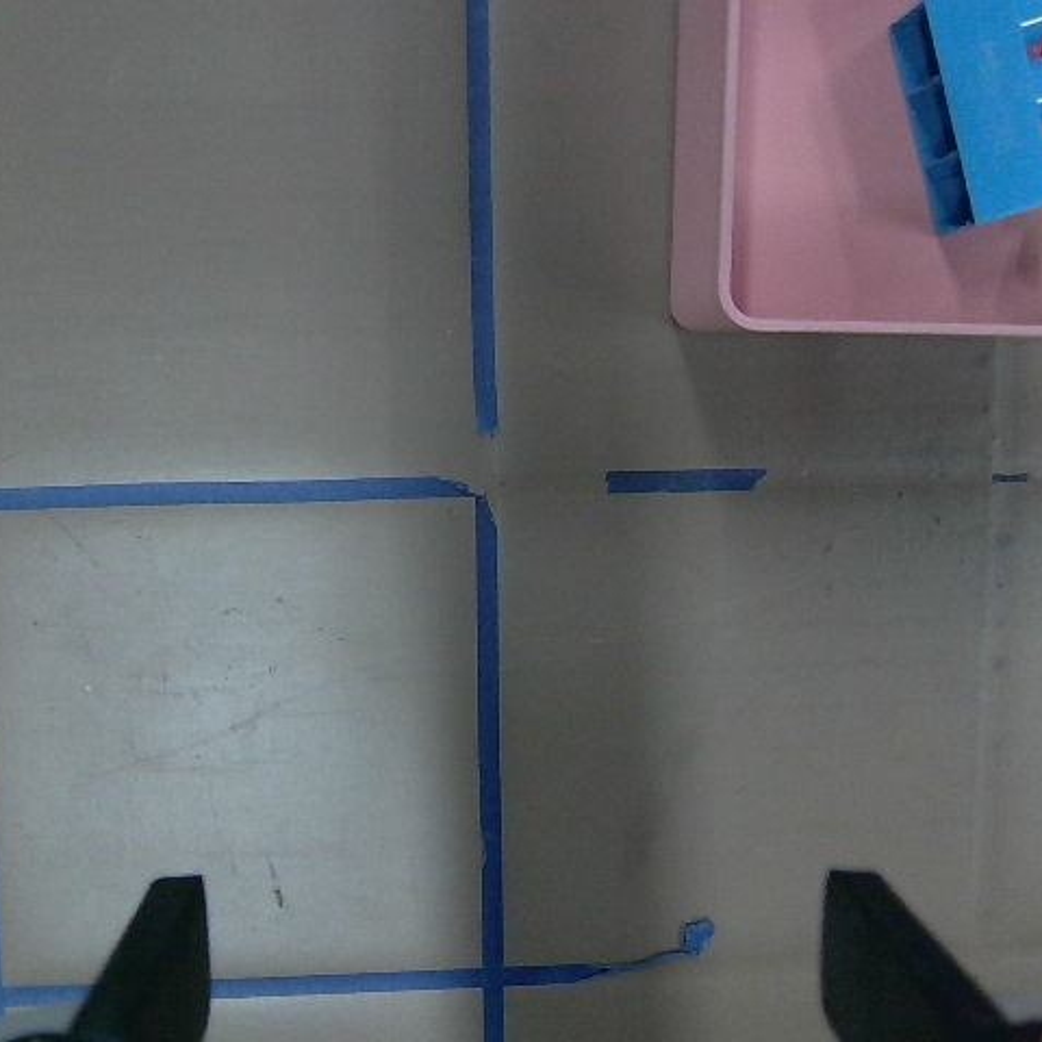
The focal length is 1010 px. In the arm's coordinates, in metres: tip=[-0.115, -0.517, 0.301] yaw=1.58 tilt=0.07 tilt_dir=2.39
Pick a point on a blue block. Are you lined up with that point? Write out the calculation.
Blue block: at (984, 98)
Where the gripper would land: (444, 605)
Error right in the picture ≈ 0.227 m
Error up in the picture ≈ 0.212 m
Picture right, in the arm's axes = (cos(yaw), sin(yaw)) = (cos(1.58), sin(1.58)) = (-0.009, 1.000)
Picture up, in the arm's axes = (-sin(yaw), cos(yaw)) = (-1.000, -0.009)
Move = error right × picture right + error up × picture up = 0.227 × (-0.009, 1.000) + 0.212 × (-1.000, -0.009) = (-0.214, 0.225) m
Target = tip + move = (-0.115, -0.517) + (-0.214, 0.225) = (-0.329, -0.292) m
Distance to move = √((-0.214)² + 0.225²) = 0.311 m
Lined up (within 0.02 m)? 0.311 ≥ 0.02, so no
